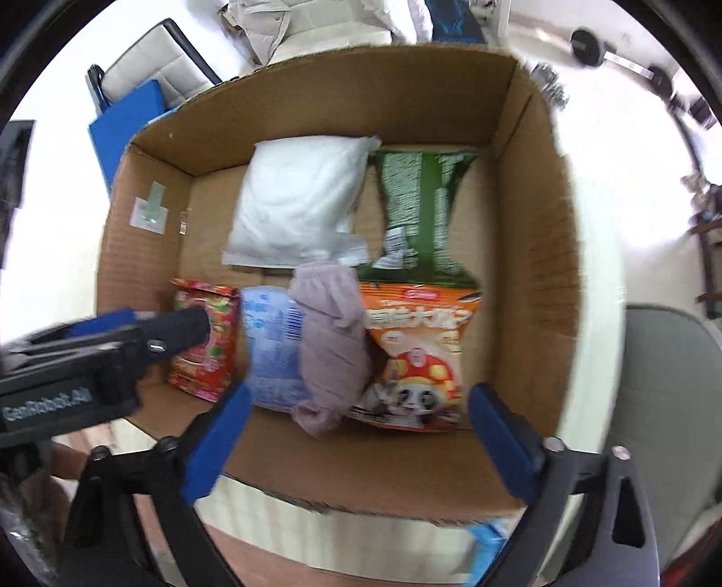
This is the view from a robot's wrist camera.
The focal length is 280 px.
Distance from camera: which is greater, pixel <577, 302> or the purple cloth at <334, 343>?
The purple cloth at <334, 343>
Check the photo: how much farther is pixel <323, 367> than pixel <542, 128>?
Roughly 3.1 inches
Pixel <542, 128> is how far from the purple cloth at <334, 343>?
Roughly 7.4 inches
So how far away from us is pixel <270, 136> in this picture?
Roughly 8.1 inches
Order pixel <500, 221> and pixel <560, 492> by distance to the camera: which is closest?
Pixel <560, 492>
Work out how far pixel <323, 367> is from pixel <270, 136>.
Roughly 7.9 inches
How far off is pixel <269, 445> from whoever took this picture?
Roughly 6.5 inches
